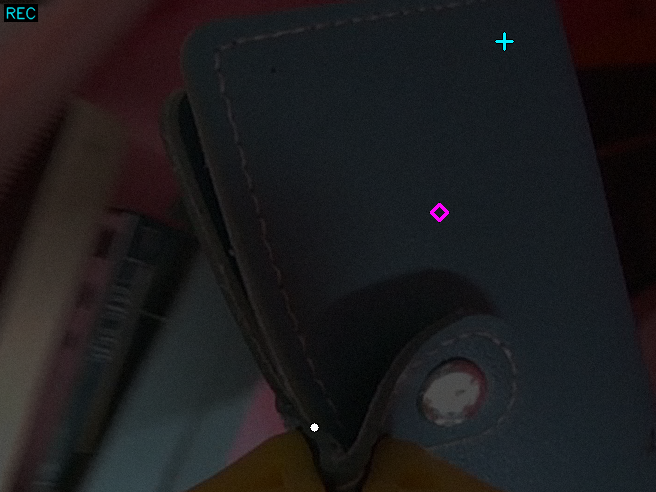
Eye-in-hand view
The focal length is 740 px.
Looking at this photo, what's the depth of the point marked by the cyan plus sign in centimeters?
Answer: approximately 10.3 centimeters
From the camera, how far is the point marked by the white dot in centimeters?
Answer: approximately 9.1 centimeters
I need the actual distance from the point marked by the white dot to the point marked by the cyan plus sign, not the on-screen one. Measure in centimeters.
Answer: approximately 5.9 centimeters
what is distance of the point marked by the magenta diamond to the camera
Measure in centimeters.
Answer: approximately 9.8 centimeters
